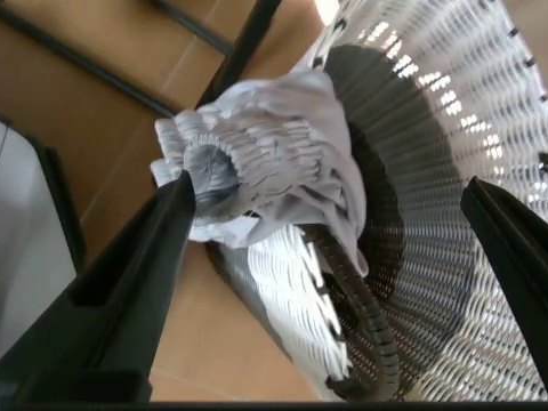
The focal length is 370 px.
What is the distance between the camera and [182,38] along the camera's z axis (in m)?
0.582

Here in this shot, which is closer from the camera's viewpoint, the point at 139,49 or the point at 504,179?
the point at 504,179

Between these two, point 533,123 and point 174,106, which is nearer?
point 533,123

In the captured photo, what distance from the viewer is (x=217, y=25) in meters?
0.592

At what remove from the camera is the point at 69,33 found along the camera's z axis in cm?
54.5

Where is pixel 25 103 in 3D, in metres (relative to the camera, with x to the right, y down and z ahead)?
(-0.357, -0.148, 0.553)

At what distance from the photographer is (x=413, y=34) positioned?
34.8 centimetres

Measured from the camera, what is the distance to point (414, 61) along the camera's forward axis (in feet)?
1.214

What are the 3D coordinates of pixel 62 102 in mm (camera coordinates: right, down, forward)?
(-311, -153, 562)

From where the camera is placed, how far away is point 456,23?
0.316m

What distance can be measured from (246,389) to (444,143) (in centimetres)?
56.0

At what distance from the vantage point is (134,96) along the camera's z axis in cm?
58.0

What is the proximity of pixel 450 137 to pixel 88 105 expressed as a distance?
51.3 cm

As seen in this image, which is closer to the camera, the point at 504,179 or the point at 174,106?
the point at 504,179

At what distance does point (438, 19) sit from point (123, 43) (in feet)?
1.490

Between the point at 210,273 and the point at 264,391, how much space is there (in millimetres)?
253

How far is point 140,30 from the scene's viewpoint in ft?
1.873

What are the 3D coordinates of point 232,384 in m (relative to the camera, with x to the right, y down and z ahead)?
(-0.075, 0.330, 0.679)

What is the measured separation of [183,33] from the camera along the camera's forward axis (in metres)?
0.582

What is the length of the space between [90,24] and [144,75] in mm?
97

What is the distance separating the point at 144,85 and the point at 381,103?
1.202 ft
